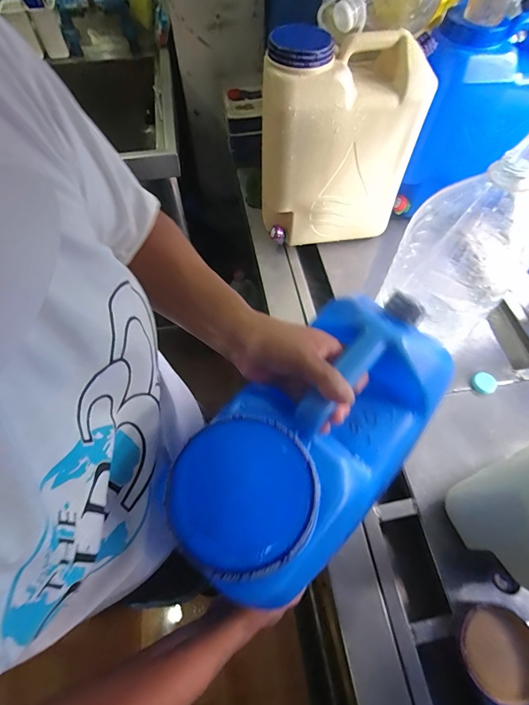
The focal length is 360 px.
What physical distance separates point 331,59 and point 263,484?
70.9 cm

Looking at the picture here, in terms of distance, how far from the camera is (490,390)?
0.731m

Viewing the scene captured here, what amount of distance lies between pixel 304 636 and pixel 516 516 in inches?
33.15

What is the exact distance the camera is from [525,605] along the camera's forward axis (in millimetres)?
569

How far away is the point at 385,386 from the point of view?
1.187 feet

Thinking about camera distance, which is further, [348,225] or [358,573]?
[348,225]

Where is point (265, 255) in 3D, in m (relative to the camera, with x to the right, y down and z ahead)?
(0.002, -0.256, 0.952)

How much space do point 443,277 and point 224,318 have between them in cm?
40.3

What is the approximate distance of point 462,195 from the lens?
1.752 ft

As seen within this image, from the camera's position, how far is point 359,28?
0.639m

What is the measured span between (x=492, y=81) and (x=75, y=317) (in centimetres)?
90.2

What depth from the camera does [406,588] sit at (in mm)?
616

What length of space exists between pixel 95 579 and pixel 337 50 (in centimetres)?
86.4

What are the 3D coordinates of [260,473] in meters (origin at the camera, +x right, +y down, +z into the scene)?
(-0.003, 0.095, 0.283)

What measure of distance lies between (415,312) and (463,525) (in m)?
0.441

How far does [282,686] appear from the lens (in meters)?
0.962

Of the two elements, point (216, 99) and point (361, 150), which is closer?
point (361, 150)

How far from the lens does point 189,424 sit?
422mm

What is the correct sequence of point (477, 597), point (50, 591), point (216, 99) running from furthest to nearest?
1. point (216, 99)
2. point (477, 597)
3. point (50, 591)

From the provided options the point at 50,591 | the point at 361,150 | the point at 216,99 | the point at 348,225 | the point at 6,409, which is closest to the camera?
the point at 6,409

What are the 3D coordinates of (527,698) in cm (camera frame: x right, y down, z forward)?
(36.4, 47.9, 49.8)

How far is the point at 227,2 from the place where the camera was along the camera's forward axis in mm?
901

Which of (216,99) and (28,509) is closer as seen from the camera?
(28,509)
